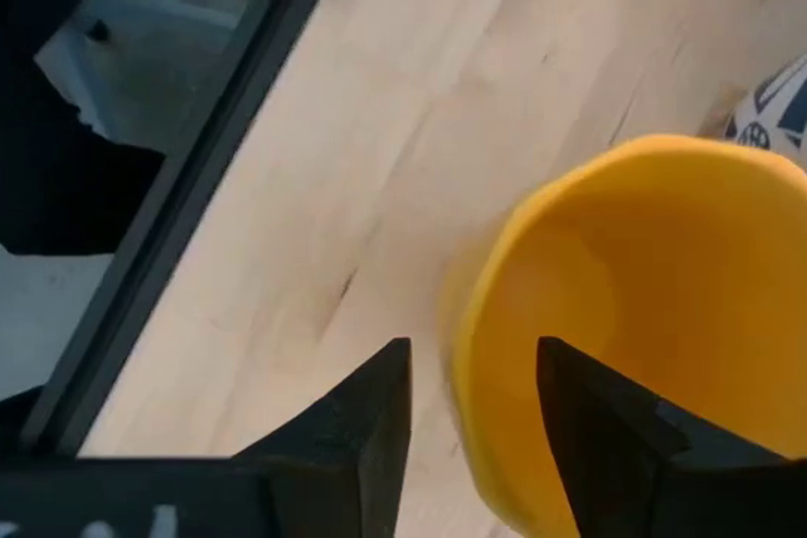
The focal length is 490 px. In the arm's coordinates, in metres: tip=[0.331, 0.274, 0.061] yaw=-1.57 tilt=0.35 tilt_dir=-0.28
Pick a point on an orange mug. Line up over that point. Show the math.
Orange mug: at (677, 313)
Spot straight below the gripper: (443, 317)
Error right in the picture ≈ 0.063 m
Error up in the picture ≈ 0.006 m
Picture right, in the arm's axes = (cos(yaw), sin(yaw)) = (cos(-1.57), sin(-1.57)) = (0.001, -1.000)
Picture up, in the arm's axes = (-sin(yaw), cos(yaw)) = (1.000, 0.001)
Move = error right · picture right + error up · picture up = 0.063 · (0.001, -1.000) + 0.006 · (1.000, 0.001) = (0.006, -0.063) m
Goal = tip + move = (0.331, 0.274) + (0.006, -0.063) = (0.337, 0.211) m
Distance to move = √(0.006² + (-0.063)²) = 0.063 m
Lined up to begin with (within 0.02 m)? 0.063 ≥ 0.02, so no
